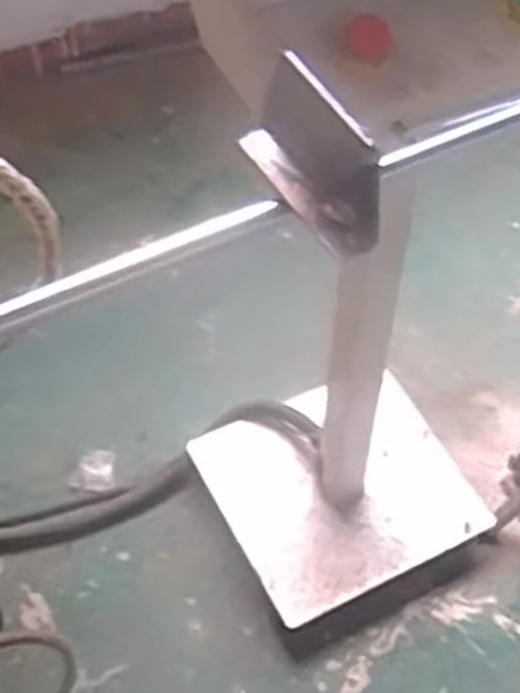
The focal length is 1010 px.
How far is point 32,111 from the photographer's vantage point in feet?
7.393

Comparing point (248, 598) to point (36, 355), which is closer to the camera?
point (248, 598)

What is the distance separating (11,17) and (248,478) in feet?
3.712

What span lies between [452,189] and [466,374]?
1.502 feet

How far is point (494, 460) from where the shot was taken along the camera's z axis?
1760 millimetres

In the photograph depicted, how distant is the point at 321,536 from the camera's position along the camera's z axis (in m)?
1.590

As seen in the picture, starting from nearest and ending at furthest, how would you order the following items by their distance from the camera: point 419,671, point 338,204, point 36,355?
point 338,204, point 419,671, point 36,355

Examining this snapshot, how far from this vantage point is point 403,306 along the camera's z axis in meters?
1.953

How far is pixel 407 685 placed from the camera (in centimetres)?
152.2

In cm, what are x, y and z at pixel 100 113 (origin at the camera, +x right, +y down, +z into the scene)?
(-34.8, -51.2, 225.8)

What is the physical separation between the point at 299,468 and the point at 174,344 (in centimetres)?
39.0

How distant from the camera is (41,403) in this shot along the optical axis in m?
1.819

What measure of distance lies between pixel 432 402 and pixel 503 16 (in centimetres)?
100.0

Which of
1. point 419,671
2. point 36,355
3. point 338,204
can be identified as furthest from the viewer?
point 36,355

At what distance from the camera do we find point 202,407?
186.2 centimetres

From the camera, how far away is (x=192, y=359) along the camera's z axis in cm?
191.1

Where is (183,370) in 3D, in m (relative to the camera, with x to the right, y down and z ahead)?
(-0.141, 0.046, 1.905)

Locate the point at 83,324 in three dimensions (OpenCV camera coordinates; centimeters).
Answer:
(-32.4, -4.0, 189.5)

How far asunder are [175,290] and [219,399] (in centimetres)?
23.3

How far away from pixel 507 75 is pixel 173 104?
4.616ft

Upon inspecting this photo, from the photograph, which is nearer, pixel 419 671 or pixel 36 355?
pixel 419 671

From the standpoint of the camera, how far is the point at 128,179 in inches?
90.60
